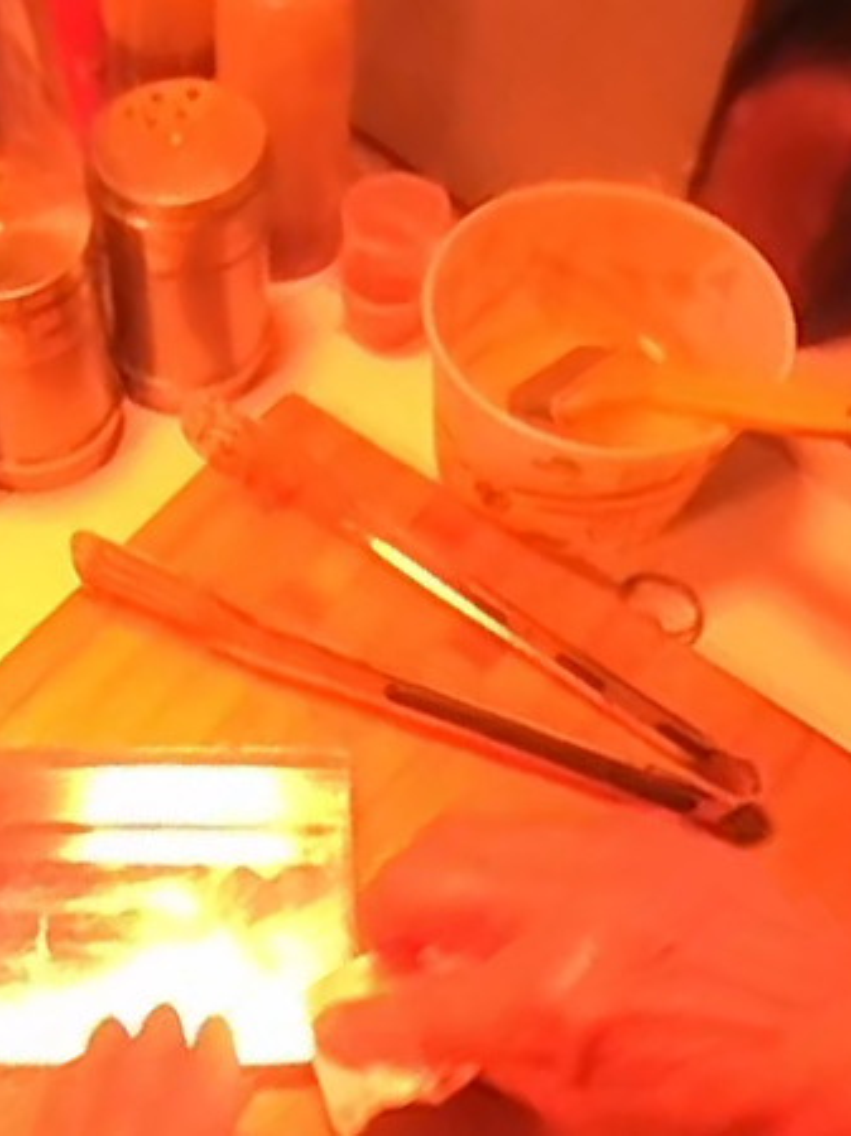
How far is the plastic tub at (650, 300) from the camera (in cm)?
52.6
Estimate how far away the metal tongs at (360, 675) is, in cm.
49.7
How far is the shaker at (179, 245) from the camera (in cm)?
54.3
